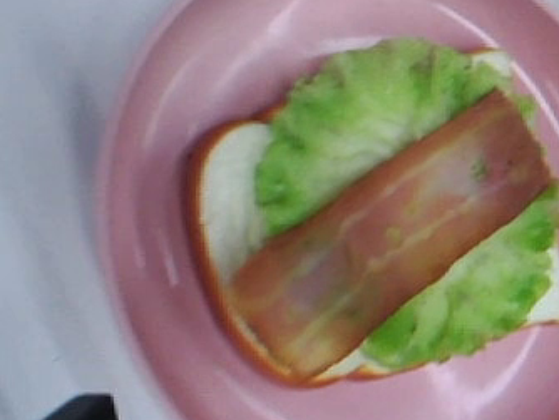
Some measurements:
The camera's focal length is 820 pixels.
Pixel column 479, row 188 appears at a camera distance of 28.5 cm.
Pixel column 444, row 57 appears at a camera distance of 28.9 cm.
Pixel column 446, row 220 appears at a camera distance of 28.1 cm.
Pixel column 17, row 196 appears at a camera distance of 27.5 cm.
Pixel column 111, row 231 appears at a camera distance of 25.9 cm.
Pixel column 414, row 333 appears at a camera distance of 27.9 cm.
